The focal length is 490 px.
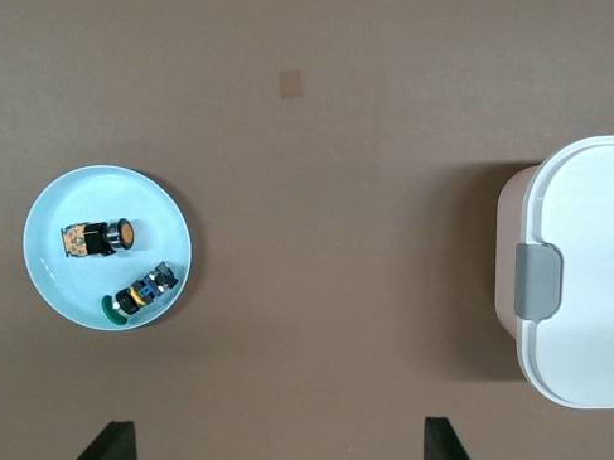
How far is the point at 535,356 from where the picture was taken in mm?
413

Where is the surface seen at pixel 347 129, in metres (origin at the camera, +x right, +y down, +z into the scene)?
(0.045, -0.111, 0.543)

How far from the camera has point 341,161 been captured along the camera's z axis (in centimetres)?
54.7

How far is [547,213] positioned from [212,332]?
0.377m

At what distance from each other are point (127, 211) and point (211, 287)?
127 millimetres

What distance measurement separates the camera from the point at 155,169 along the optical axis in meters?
0.550

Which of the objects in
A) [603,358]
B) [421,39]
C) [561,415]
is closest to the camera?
[603,358]

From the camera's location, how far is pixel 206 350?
571 millimetres

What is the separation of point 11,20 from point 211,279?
352 millimetres

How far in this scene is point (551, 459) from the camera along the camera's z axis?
1.909 ft

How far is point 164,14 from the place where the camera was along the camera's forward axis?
0.531 m

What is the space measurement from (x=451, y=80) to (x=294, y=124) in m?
0.179

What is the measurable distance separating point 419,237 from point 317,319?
15.1 cm

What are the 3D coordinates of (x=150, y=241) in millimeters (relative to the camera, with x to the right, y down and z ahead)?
(-177, 13, 556)

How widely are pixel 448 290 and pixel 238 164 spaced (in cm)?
27.9

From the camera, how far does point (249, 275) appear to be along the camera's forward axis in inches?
22.10

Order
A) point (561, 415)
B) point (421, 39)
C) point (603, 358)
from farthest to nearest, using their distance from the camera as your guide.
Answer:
point (561, 415) → point (421, 39) → point (603, 358)

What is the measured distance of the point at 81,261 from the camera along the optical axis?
559 mm

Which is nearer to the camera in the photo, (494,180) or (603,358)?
(603,358)

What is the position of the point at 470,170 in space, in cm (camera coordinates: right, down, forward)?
(18.4, -6.6, 54.6)

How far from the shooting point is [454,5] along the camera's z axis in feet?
1.731

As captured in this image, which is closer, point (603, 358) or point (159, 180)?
point (603, 358)
